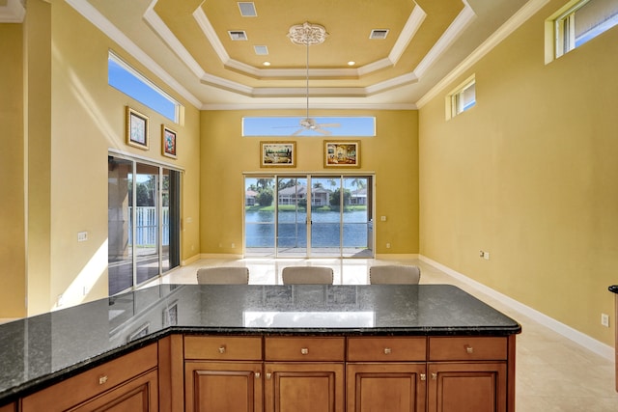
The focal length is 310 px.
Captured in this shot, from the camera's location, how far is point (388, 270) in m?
2.54

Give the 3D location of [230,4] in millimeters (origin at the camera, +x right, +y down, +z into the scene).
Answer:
(-1057, -2712, 4121)

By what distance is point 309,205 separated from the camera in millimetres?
7801

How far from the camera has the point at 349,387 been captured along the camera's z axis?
4.73 ft

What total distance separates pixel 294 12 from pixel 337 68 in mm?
2079

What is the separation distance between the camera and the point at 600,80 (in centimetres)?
290

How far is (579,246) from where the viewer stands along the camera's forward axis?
10.3 feet

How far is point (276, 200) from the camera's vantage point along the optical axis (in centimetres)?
780

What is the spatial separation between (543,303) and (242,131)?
22.1 feet

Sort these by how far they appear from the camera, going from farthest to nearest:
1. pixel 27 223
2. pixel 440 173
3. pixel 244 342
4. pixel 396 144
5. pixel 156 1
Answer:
pixel 396 144 → pixel 440 173 → pixel 156 1 → pixel 27 223 → pixel 244 342

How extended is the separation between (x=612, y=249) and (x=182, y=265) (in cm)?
685

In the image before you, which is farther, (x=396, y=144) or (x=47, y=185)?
(x=396, y=144)

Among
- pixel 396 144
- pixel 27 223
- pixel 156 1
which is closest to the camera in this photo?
pixel 27 223

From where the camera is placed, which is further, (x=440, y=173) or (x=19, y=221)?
(x=440, y=173)

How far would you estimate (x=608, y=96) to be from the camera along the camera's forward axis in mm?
2824

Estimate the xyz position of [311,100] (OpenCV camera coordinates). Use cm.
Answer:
(6, -250, 727)

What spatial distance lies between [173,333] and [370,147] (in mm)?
6943

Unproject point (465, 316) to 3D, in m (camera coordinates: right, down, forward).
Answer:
(0.80, 0.57, 1.57)

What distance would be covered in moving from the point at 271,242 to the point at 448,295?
6.22 meters

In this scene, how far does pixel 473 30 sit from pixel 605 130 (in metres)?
2.35

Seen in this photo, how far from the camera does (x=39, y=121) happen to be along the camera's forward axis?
324 centimetres

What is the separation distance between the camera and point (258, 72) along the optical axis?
6246mm
